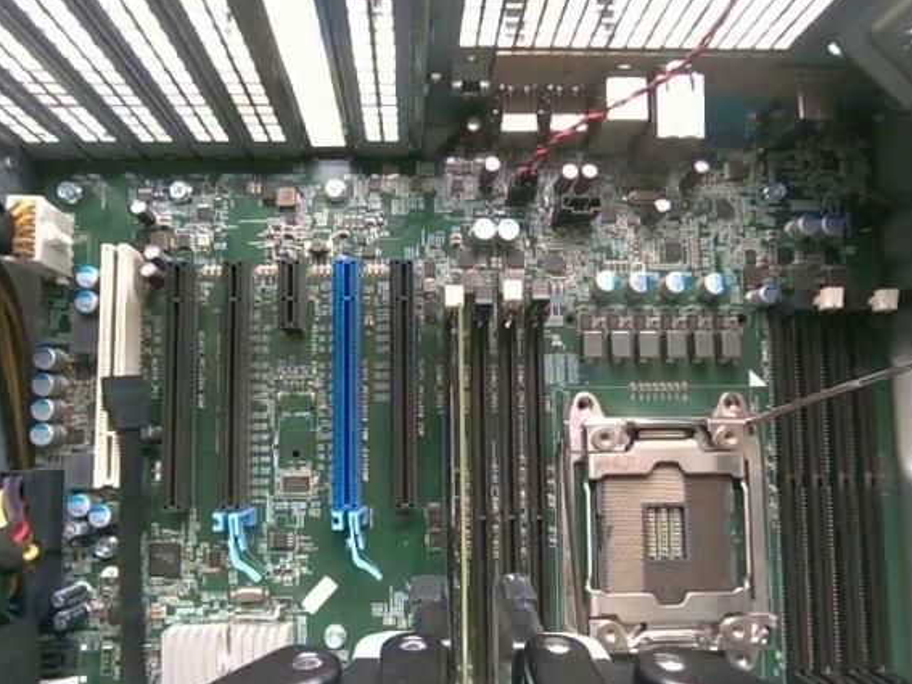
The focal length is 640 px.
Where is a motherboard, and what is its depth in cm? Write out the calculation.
Pixel: (472, 370)
Edges: (66, 470), (890, 423)
Apparent span = sqrt((890 - 66)^2 + (470 - 423)^2) = 825 px
Physical span: about 30.9 cm
Distance = focal length * physical span / apparent span = 640 * 30.9 / 825 = 24.0 cm
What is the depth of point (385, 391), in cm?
23.6
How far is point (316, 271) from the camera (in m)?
0.239
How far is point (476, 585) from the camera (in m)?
0.228
